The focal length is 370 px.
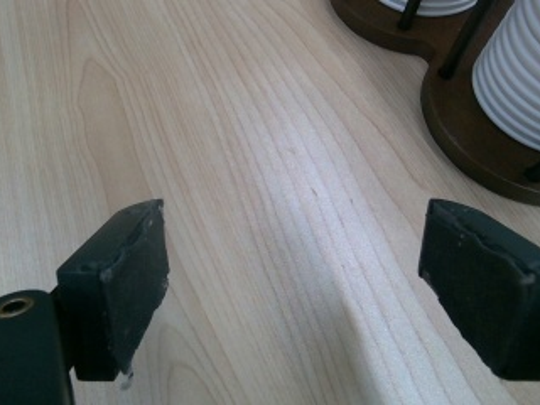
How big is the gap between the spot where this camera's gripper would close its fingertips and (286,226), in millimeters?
52

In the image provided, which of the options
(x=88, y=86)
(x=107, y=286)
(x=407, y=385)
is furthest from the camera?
(x=88, y=86)

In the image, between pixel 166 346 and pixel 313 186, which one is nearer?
pixel 166 346

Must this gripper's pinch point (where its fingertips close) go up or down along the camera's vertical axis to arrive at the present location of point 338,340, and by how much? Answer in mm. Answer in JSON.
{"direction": "down", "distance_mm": 48}

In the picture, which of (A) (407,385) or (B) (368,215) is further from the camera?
(B) (368,215)

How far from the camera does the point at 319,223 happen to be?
165 millimetres

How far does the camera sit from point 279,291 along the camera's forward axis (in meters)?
0.152

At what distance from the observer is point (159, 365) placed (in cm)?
14.1

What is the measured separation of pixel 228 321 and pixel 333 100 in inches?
4.81

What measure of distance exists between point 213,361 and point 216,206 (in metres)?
0.066

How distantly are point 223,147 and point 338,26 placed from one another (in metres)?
0.105

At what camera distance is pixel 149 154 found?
0.594ft

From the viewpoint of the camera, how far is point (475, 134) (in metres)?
0.170

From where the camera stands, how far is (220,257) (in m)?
0.159

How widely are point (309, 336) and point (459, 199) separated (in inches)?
3.65

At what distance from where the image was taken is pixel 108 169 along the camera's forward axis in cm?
17.8

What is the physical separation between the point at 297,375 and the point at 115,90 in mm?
169

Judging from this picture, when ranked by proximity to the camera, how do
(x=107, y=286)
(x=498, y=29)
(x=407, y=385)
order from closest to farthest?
(x=107, y=286) → (x=407, y=385) → (x=498, y=29)

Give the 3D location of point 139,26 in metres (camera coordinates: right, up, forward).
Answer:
(-0.079, 0.106, 0.219)

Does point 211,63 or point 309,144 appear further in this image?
point 211,63

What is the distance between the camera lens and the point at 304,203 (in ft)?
0.555

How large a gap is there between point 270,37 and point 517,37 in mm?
122

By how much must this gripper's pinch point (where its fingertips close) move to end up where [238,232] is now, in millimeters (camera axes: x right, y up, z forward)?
(-21, -7, 51)

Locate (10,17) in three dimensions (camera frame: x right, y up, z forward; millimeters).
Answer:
(-161, 115, 223)

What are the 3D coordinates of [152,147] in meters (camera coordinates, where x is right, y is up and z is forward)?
(-0.059, 0.027, 0.183)

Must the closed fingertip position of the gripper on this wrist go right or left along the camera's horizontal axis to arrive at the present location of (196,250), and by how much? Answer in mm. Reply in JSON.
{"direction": "left", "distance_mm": 39}

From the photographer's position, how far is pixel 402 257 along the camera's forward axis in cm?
15.8
